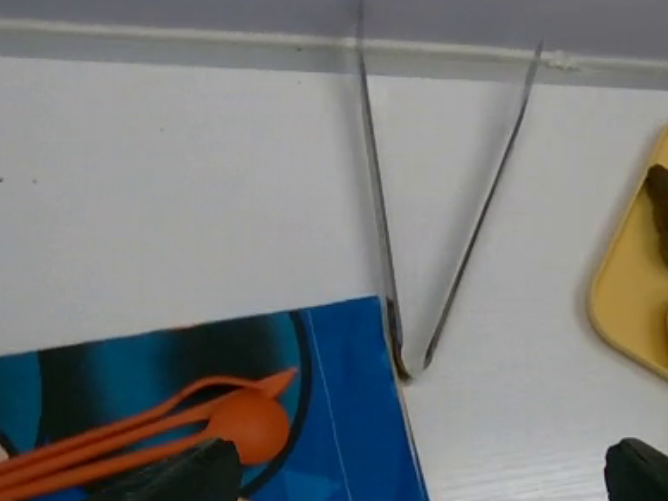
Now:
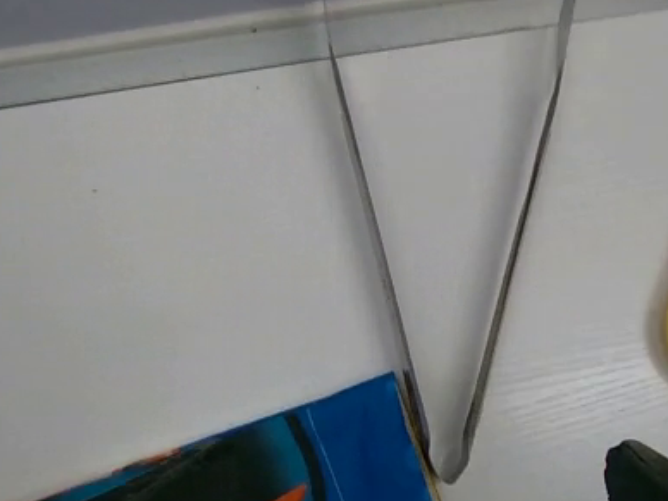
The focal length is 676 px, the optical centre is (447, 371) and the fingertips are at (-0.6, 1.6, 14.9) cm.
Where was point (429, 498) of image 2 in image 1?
[396, 394]
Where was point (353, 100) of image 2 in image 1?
[373, 102]
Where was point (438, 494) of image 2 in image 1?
[403, 394]
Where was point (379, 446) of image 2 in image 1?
[361, 349]
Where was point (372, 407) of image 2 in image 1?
[359, 317]
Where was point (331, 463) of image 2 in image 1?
[320, 354]
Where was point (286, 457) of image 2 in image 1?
[285, 342]
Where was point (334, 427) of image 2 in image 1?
[326, 328]
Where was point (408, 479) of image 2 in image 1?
[381, 377]
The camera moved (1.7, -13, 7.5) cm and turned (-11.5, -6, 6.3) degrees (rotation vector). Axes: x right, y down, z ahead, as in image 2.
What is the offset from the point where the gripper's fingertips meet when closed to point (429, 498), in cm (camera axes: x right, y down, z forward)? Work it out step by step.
Match in image 1: (396, 394)
Lens distortion: small
Corrected for the turn = (396, 394) rotated by (11.5, 6, -6.3) degrees = (462, 259)
Shift in y = 259 - 498 = -239 px
Pixels from centre = 259 - 371 = -112 px
Depth = (focal length × move down - pixels from centre × move ahead) / shift = (676 × (-13) - (-112) × 7.5) / (-239) = (-8788 - (-840)) / (-239) = -7948 / (-239) = 33.3 cm
Right of the camera = (x - centre x) × depth / focal length = (429 - 447) × 33.3 / 676 = -0.9 cm
Down from the camera = (y - centre y) × depth / focal length = (498 - 371) × 33.3 / 676 = 6.3 cm
Offset = (right, down, depth) - fingertips = (-0.9, 6.3, 33.3) - (-0.6, 1.6, 14.9) = (-0.3, 4.7, 18.4) cm
Between the fingers? no
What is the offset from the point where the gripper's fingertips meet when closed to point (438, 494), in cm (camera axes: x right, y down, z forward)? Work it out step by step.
Match in image 1: (403, 394)
Lens distortion: small
Corrected for the turn = (403, 394) rotated by (11.5, 6, -6.3) degrees = (469, 258)
Shift in y = 258 - 494 = -236 px
Pixels from centre = 258 - 371 = -113 px
Depth = (focal length × move down - pixels from centre × move ahead) / shift = (676 × (-13) - (-113) × 7.5) / (-236) = (-8788 - (-847.5)) / (-236) = -7940.5 / (-236) = 33.6 cm
Right of the camera = (x - centre x) × depth / focal length = (438 - 447) × 33.6 / 676 = -0.4 cm
Down from the camera = (y - centre y) × depth / focal length = (494 - 371) × 33.6 / 676 = 6.1 cm
Offset = (right, down, depth) - fingertips = (-0.4, 6.1, 33.6) - (-0.6, 1.6, 14.9) = (0.2, 4.5, 18.7) cm
Between the fingers? no
